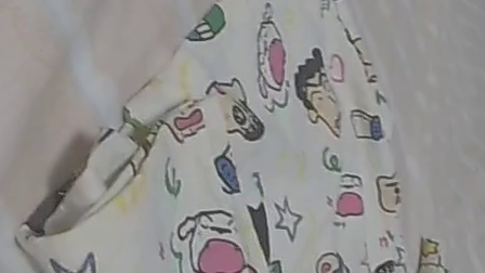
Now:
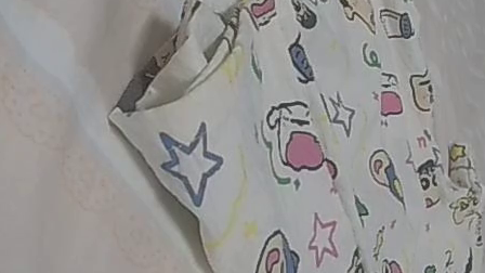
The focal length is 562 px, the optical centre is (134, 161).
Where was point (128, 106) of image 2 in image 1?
[36, 224]
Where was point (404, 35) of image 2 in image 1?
[374, 136]
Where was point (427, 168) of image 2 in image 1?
[385, 269]
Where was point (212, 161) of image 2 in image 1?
out of view
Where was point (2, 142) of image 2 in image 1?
out of view
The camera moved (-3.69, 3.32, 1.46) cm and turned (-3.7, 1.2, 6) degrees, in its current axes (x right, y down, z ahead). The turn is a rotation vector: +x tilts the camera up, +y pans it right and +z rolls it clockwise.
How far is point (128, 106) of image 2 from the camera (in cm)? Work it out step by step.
Match in image 1: (36, 224)
Lens distortion: small
With the camera's turn undone = (36, 224) rotated by (3.7, -1.2, -6) degrees = (30, 198)
Shift in x = 30 − 128 = -98 px
Pixels from centre = 30 − 134 = -104 px
Depth = (focal length × move right − pixels from centre × move ahead) ÷ shift = (562 × (-3.69) − (-104) × 1.46) ÷ (-98) = (-2073.78 − (-151.84)) ÷ (-98) = -1921.94 ÷ (-98) = 19.6 cm
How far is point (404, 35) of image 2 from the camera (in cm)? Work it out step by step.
Match in image 1: (374, 136)
Lens distortion: too large to triangulate
Estimated depth ≈ 40.9 cm
